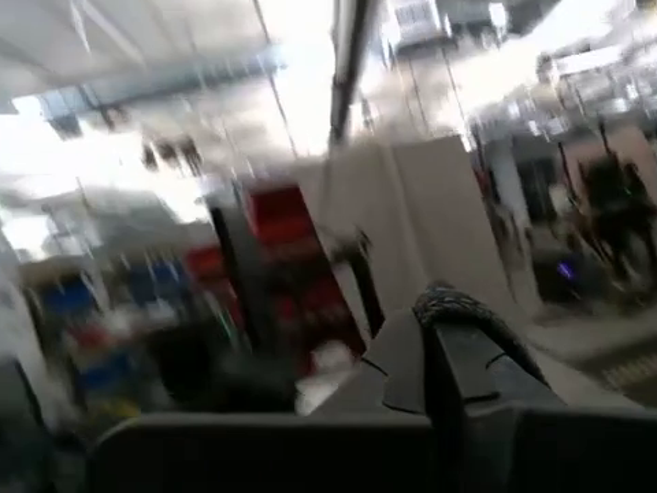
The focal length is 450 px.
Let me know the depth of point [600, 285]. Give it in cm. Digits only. 411.3
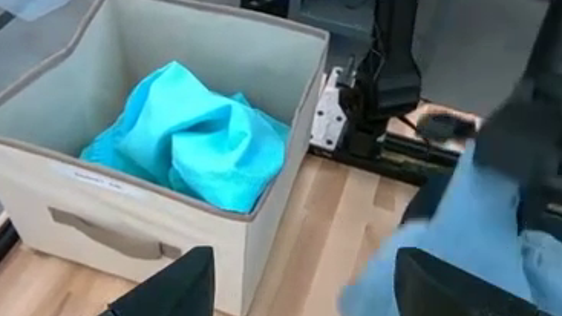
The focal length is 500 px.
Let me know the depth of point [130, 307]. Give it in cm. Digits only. 7.4
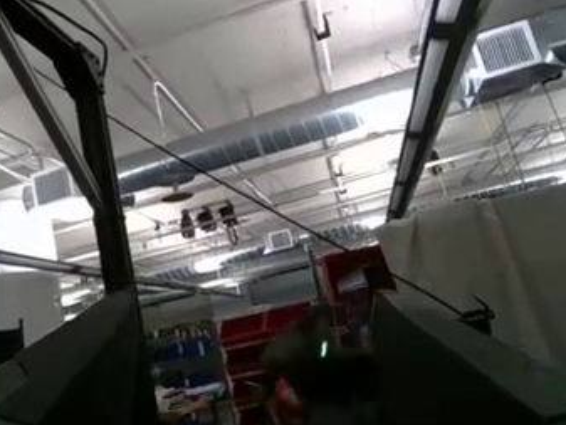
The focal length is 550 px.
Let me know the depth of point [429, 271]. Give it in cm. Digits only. 222.9
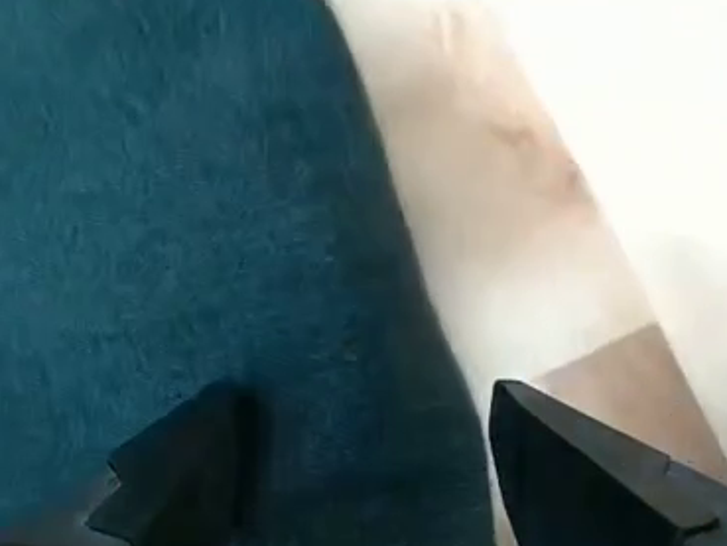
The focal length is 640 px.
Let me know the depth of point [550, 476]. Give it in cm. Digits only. 8.4
